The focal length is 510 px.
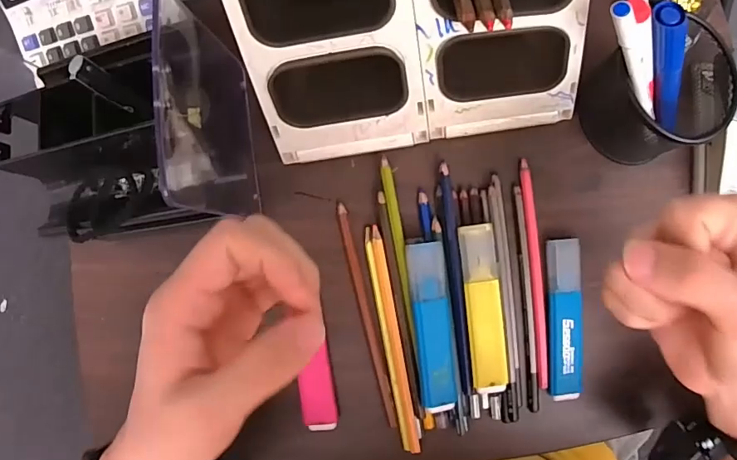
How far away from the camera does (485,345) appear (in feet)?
1.11

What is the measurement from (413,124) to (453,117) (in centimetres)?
2.7

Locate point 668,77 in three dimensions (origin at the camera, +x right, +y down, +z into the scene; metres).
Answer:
(0.188, -0.089, 0.270)

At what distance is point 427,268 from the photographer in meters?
0.34

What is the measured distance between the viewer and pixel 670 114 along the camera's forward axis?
0.988 ft

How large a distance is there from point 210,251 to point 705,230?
8.15 inches

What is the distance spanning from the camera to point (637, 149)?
350 mm

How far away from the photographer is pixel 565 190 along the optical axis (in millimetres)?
360

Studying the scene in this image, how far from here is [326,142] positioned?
1.139 ft

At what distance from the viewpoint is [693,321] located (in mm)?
194

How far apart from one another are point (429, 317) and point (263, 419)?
153 mm

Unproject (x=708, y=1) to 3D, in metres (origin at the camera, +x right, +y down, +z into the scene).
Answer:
(0.280, -0.175, 0.319)

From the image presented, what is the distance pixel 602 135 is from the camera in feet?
1.16

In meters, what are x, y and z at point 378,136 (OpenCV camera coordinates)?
(0.007, -0.063, 0.344)

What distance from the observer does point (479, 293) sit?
34.2 cm
